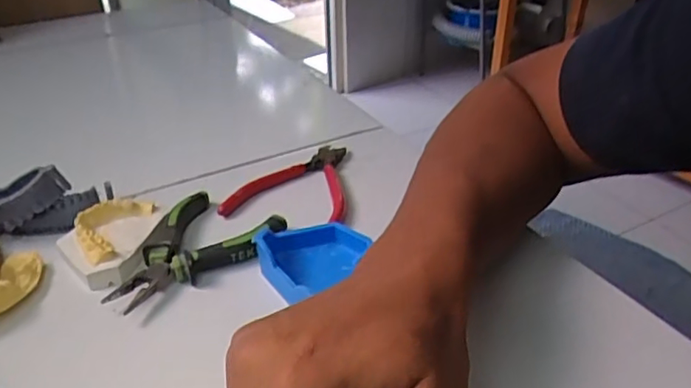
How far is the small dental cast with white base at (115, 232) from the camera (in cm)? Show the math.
Opposite edges: (56, 243), (170, 209)
True span across the line of sight ≈ 7.8 cm
Span in the image = √((170 - 56)² + (243 - 209)²) = 119 px
Focal length ≈ 590 px
Depth = focal length · true span / span in the image = 590 · 7.8 / 119 = 38.7 cm
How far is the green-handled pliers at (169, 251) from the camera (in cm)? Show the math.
Opposite edges: (100, 302), (285, 219)
True span across the line of sight ≈ 12.8 cm
Span in the image = √((285 - 100)² + (302 - 219)²) = 203 px
Depth = focal length · true span / span in the image = 590 · 12.8 / 203 = 37.2 cm
